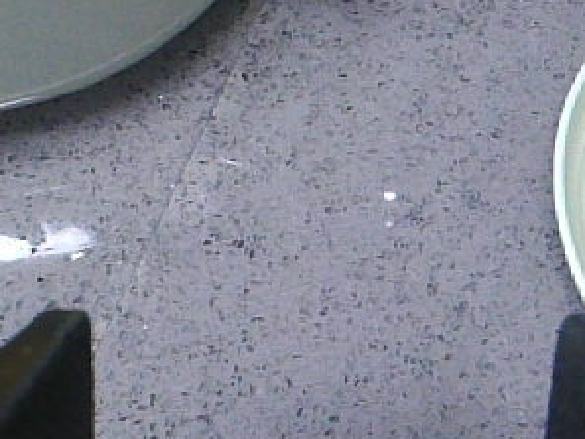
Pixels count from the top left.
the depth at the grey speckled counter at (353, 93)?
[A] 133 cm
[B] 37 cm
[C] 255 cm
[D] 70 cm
[B]
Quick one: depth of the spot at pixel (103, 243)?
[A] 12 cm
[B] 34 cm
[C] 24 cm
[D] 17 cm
[B]
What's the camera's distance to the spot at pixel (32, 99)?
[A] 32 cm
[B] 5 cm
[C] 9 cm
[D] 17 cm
[A]
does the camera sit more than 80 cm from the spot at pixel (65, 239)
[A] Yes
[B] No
[B]
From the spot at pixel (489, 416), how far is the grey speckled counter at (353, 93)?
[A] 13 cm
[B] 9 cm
[A]
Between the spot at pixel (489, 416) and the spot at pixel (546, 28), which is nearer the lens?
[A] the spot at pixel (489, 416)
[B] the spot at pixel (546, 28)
[A]
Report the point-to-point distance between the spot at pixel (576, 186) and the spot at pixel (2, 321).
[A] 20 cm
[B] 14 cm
[A]
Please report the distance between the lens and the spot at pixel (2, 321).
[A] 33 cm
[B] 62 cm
[A]
